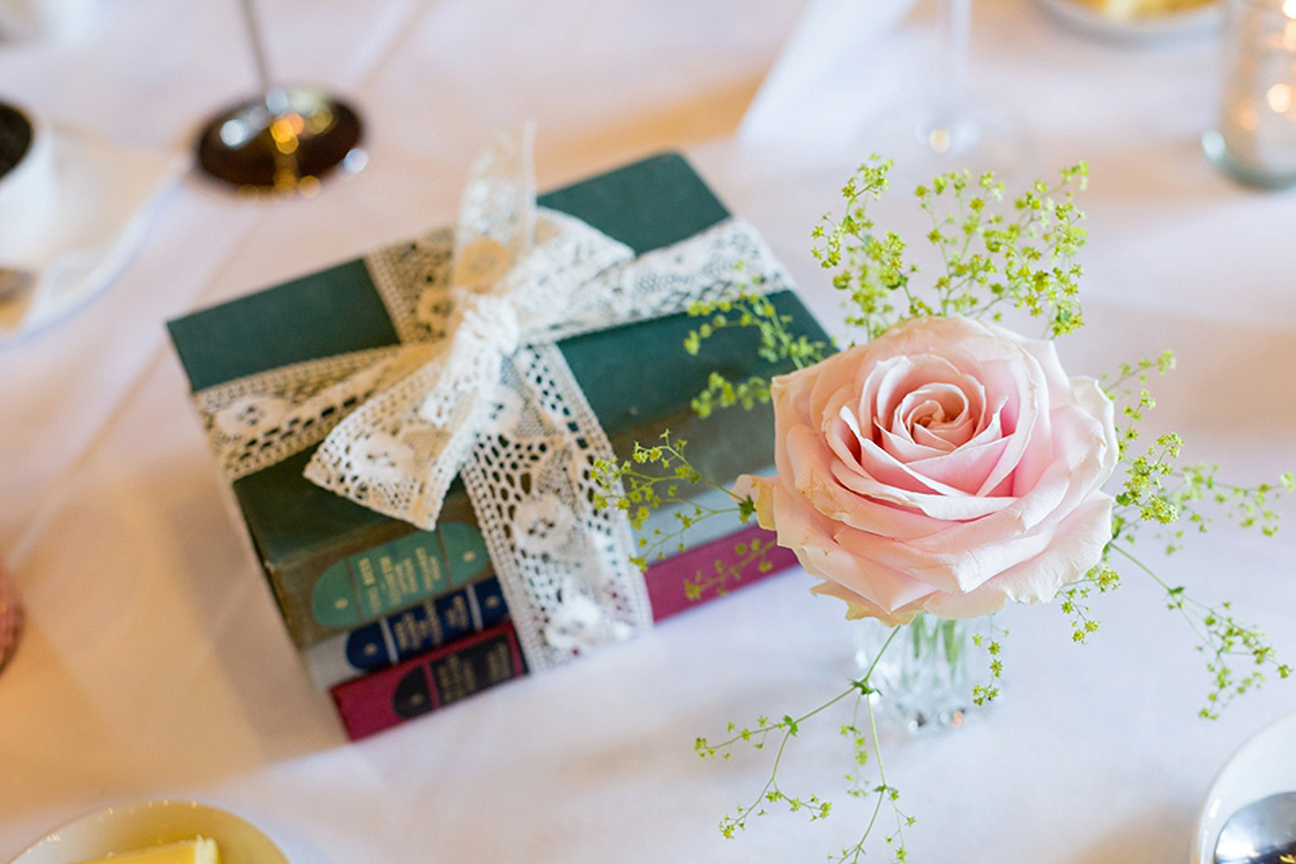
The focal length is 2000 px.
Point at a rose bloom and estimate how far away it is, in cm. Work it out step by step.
Pixel: (940, 471)
Edge pixels: (740, 479), (1113, 466)
Span in the image = √((1113 − 740)² + (479 − 466)²) = 373 px
Physical span ≈ 9.5 cm
Distance from the camera = focal length × physical span ÷ span in the image = 2000 × 9.5 ÷ 373 = 50.9 cm
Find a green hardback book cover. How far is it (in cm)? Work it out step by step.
Pixel: (606, 365)
Edge pixels: (239, 505), (790, 294)
Span in the image = √((790 − 239)² + (505 − 294)²) = 590 px
Physical span ≈ 18.8 cm
Distance from the camera = focal length × physical span ÷ span in the image = 2000 × 18.8 ÷ 590 = 63.7 cm
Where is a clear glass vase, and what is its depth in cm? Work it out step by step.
Pixel: (925, 670)
Edge pixels: (860, 674), (990, 664)
Span in the image = √((990 − 860)² + (674 − 664)²) = 130 px
Physical span ≈ 4.0 cm
Distance from the camera = focal length × physical span ÷ span in the image = 2000 × 4.0 ÷ 130 = 61.5 cm
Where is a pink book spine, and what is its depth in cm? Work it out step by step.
Pixel: (504, 648)
Edge pixels: (342, 717), (779, 547)
Span in the image = √((779 − 342)² + (717 − 547)²) = 469 px
Physical span ≈ 15.2 cm
Distance from the camera = focal length × physical span ÷ span in the image = 2000 × 15.2 ÷ 469 = 64.8 cm
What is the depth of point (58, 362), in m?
0.77
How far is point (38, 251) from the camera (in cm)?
79.2
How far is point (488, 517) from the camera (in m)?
0.61
